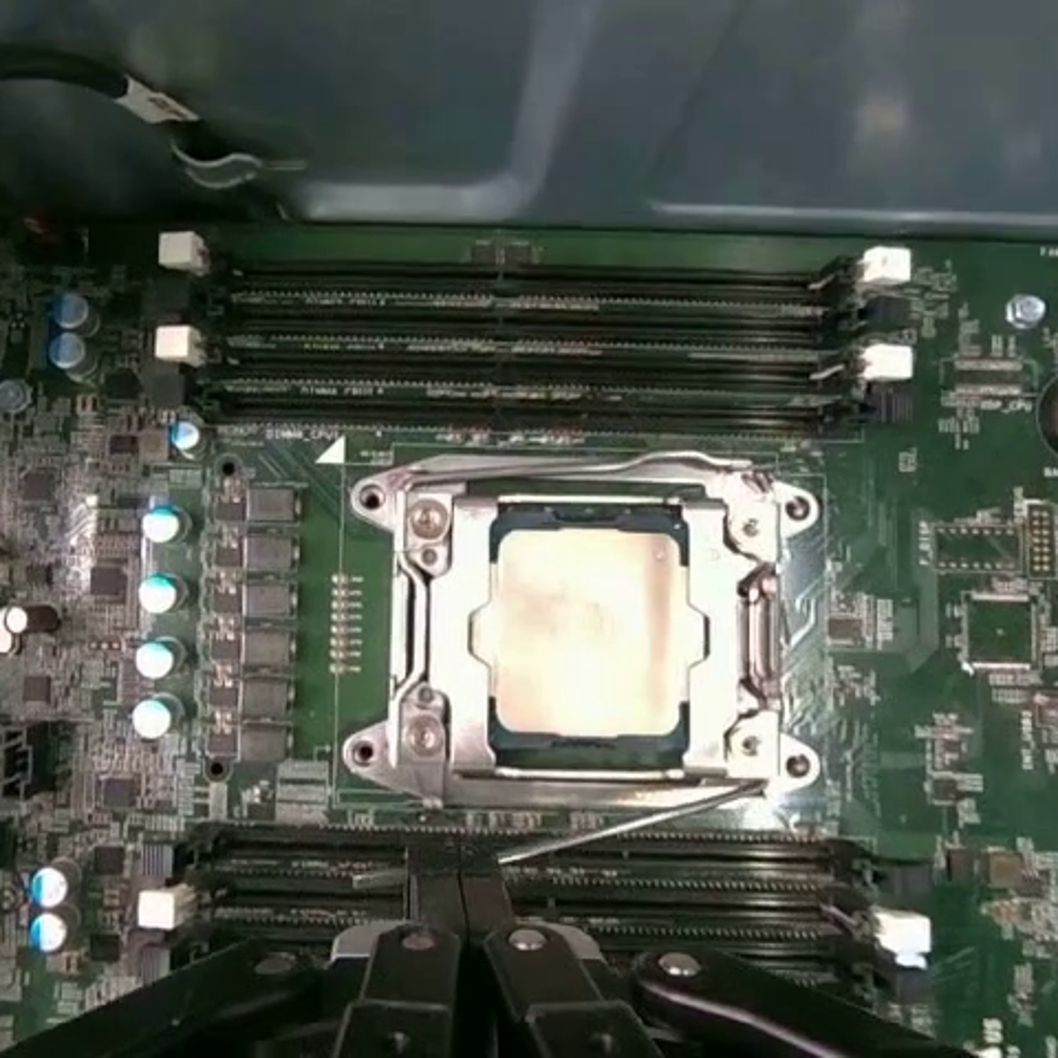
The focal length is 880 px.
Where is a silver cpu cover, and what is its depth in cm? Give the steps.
Pixel: (585, 600)
Edge pixels: (393, 630), (779, 630)
Size in the image = 779 - 393 = 386 px
Real size ~ 8.2 cm
Distance = focal length * real size / size in the image = 880 * 8.2 / 386 = 18.7 cm
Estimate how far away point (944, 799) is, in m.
0.187
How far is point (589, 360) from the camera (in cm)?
19.2
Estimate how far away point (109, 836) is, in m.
0.190
